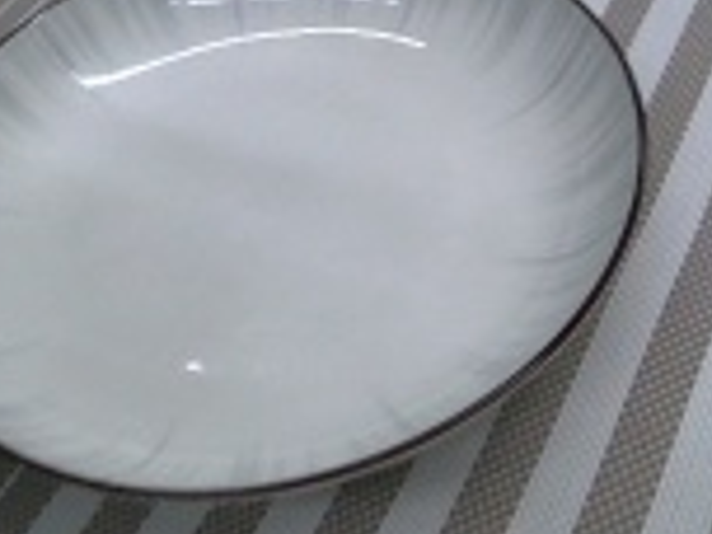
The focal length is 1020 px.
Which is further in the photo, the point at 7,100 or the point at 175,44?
the point at 175,44

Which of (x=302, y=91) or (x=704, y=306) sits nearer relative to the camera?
(x=704, y=306)

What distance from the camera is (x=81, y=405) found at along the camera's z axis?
0.736 feet

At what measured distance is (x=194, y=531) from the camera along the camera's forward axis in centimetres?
21.3

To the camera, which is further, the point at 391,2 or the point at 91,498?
the point at 391,2

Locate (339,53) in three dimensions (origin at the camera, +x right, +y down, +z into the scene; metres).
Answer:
(-0.005, -0.062, 0.293)

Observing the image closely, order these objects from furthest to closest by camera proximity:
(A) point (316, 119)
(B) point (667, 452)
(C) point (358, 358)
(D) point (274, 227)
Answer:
(A) point (316, 119) > (D) point (274, 227) > (C) point (358, 358) > (B) point (667, 452)

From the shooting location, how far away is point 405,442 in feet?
0.603

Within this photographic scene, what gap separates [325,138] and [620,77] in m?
0.082

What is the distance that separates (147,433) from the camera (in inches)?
8.76

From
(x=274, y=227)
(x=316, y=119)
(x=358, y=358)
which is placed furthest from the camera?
(x=316, y=119)

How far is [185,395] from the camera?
0.764 feet

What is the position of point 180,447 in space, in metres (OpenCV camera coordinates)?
(-0.038, 0.038, 0.219)

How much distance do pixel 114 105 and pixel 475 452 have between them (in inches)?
5.74

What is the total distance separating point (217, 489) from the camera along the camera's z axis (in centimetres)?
18.3

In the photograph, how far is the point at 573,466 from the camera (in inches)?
8.37

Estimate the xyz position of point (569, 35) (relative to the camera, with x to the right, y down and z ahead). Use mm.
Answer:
(51, -57, 251)

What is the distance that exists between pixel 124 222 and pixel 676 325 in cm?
14.0

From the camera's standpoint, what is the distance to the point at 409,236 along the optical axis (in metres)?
0.255

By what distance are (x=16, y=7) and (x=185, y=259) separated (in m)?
0.144

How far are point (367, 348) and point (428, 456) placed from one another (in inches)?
1.19

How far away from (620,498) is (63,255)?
14.8 centimetres

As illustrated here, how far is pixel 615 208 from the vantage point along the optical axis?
216mm
